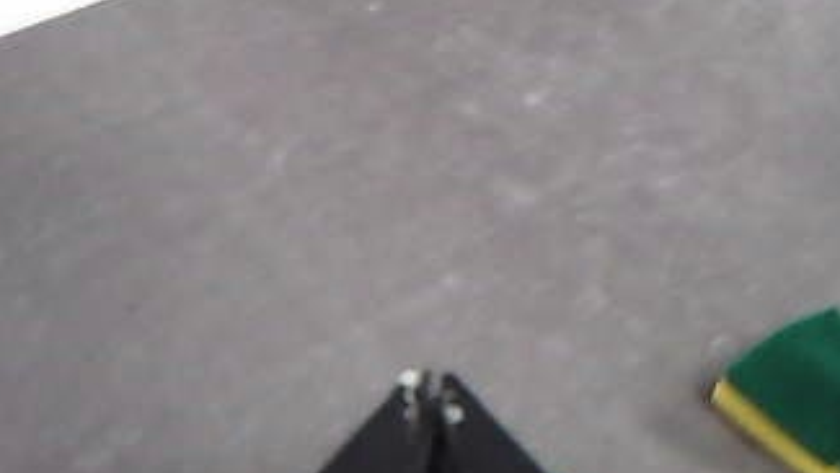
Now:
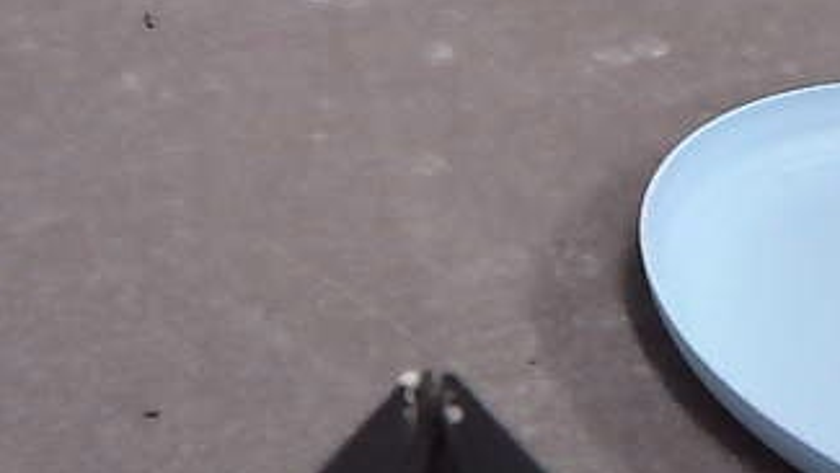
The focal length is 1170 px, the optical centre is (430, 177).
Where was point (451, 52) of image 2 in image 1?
out of view
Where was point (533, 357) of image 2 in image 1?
out of view
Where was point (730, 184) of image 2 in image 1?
out of view
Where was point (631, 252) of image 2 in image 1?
out of view
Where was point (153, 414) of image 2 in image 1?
out of view
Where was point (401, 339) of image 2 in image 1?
out of view
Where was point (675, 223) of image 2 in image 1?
out of view
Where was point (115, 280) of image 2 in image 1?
out of view
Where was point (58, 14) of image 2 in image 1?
out of view
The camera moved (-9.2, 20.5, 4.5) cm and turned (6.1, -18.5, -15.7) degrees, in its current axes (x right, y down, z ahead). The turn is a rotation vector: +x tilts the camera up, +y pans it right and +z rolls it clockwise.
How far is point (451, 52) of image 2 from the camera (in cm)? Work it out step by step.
Same point in image 1: out of view, so can't triangulate
Estimated depth ≈ 48.0 cm
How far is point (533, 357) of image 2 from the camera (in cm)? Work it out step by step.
Same point in image 1: out of view, so can't triangulate
Estimated depth ≈ 32.0 cm
